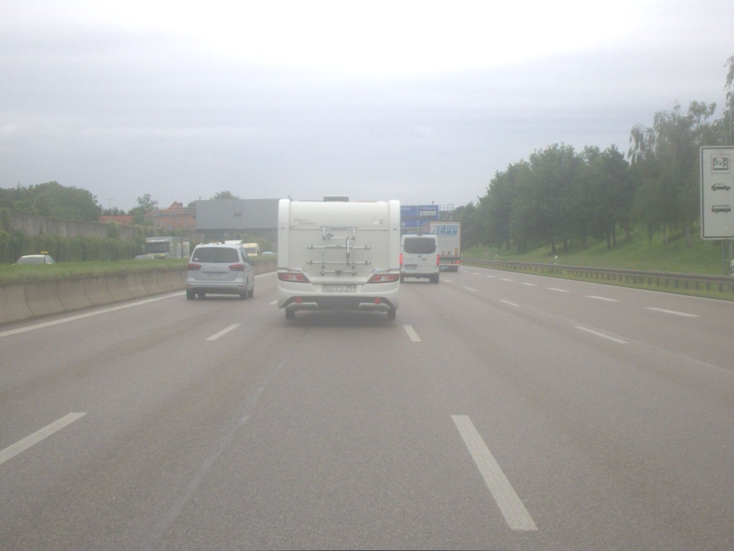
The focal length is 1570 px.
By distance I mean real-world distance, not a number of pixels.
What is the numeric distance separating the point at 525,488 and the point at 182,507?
7.50ft

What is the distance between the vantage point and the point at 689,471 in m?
11.2

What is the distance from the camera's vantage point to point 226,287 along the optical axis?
45654 mm

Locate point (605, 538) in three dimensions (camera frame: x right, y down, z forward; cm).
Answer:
(128, 140, 840)

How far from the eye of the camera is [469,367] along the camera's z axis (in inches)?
808

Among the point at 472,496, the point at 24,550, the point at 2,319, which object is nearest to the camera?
the point at 24,550

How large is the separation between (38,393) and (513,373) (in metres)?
6.26

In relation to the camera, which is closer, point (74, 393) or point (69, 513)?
point (69, 513)

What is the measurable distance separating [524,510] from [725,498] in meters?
1.41

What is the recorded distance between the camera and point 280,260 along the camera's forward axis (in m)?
30.3

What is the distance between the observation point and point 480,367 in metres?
20.4

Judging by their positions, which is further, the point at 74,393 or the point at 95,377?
the point at 95,377

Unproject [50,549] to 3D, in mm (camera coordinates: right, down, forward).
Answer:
(-1615, 1387, 8015)

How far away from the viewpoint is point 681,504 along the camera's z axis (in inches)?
376

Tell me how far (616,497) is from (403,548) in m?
2.25

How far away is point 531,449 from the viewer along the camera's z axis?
39.8 feet

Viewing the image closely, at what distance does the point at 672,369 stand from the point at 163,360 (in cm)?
676

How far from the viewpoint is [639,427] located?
13810 mm

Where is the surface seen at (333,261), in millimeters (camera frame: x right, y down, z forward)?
(-642, -262, 29773)

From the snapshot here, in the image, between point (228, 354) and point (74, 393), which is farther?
point (228, 354)

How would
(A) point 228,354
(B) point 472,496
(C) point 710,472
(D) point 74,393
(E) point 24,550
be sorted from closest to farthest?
(E) point 24,550 → (B) point 472,496 → (C) point 710,472 → (D) point 74,393 → (A) point 228,354

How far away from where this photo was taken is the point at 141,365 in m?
20.2

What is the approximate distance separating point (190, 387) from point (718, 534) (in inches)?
391
